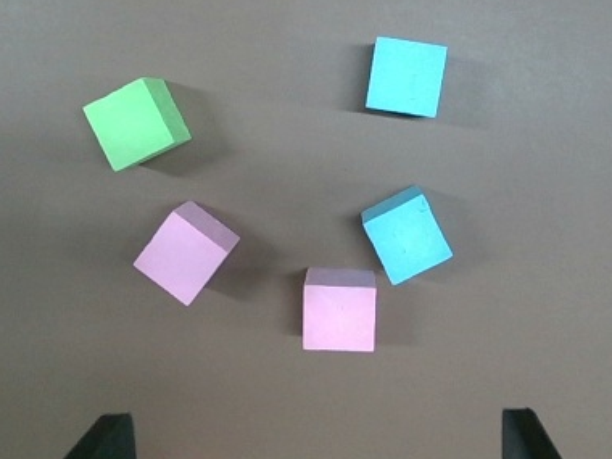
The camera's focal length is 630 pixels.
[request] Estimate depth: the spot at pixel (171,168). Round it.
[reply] 60 centimetres
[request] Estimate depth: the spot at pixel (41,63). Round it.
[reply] 59 centimetres
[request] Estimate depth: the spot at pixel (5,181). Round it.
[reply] 61 centimetres
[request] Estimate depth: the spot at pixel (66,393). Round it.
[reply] 65 centimetres
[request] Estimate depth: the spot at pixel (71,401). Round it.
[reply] 65 centimetres
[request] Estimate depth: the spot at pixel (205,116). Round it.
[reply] 58 centimetres
